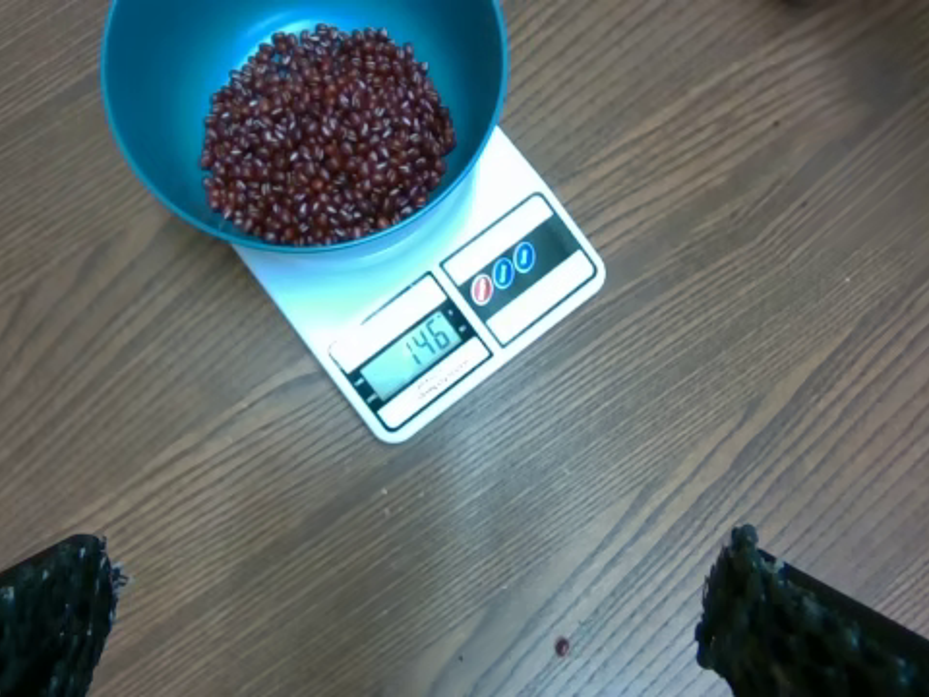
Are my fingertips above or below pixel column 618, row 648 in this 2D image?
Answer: above
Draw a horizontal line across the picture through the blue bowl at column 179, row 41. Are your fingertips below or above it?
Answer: below
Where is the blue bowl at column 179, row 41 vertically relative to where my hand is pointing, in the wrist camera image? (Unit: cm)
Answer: 7.3 up
